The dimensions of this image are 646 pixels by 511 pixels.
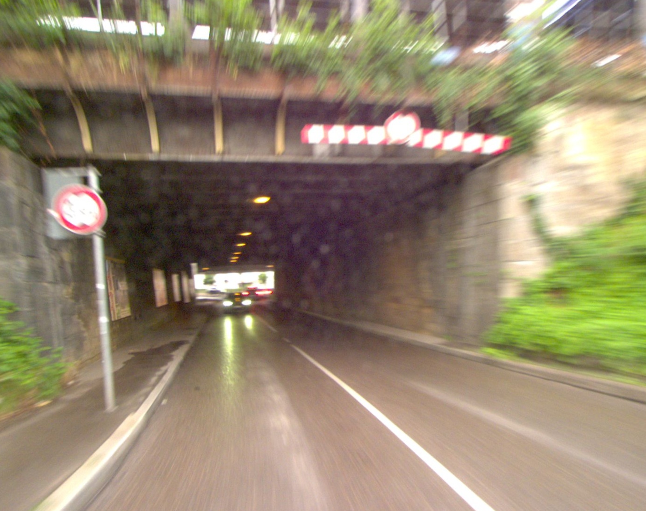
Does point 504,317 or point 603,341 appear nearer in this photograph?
point 603,341

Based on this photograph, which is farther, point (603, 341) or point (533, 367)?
point (533, 367)

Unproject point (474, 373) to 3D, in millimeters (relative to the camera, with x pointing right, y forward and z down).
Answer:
(2838, 7796, 2223)

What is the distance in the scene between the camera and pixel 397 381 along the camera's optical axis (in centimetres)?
747

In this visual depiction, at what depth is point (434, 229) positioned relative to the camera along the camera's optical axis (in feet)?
38.5

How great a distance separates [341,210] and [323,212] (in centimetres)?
67

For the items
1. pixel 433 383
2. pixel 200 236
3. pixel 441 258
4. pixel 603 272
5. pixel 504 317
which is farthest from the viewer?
pixel 200 236

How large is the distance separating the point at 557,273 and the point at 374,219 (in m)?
8.46

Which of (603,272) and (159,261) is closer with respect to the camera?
(603,272)

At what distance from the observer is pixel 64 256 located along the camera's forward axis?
29.0 ft

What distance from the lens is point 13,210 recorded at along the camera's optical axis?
22.8 ft

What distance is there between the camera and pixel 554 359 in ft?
23.3

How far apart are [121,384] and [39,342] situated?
155cm

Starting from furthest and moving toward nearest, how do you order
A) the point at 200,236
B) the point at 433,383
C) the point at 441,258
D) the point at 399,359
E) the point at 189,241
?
the point at 189,241
the point at 200,236
the point at 441,258
the point at 399,359
the point at 433,383

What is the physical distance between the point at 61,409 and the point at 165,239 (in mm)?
17109

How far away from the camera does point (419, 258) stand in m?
12.6

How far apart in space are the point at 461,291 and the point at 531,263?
72.5 inches

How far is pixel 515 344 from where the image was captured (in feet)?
26.0

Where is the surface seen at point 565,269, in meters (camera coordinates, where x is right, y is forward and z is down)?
(4.88, 8.63, 0.31)

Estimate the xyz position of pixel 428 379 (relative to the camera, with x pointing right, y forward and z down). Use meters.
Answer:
(1.91, 7.52, 2.25)

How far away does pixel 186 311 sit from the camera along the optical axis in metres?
31.4

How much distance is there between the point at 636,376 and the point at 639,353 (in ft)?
1.09

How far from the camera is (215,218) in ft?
51.8
